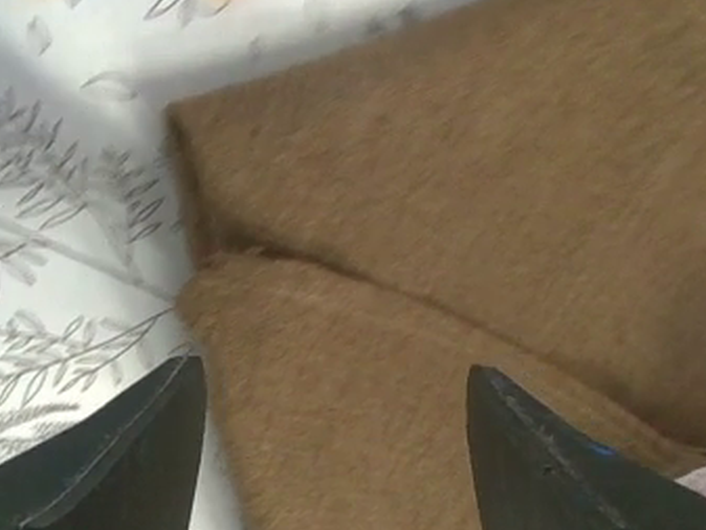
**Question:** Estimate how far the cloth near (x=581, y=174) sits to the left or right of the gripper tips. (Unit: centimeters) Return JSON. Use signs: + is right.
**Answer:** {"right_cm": 7.5}

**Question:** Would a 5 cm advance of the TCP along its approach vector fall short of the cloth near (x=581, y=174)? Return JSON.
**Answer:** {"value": true}

